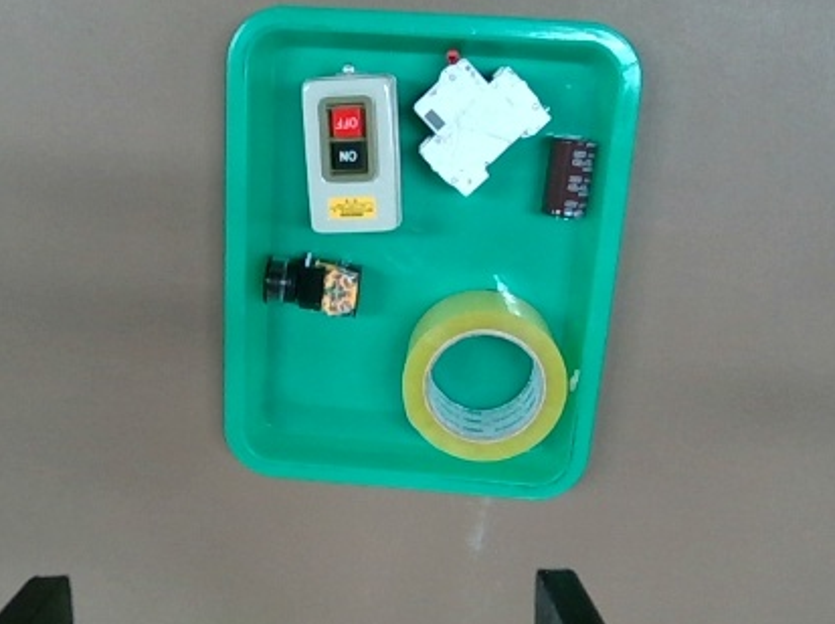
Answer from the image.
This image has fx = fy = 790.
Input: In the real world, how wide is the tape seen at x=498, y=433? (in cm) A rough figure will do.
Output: About 11 cm, judging by the image.
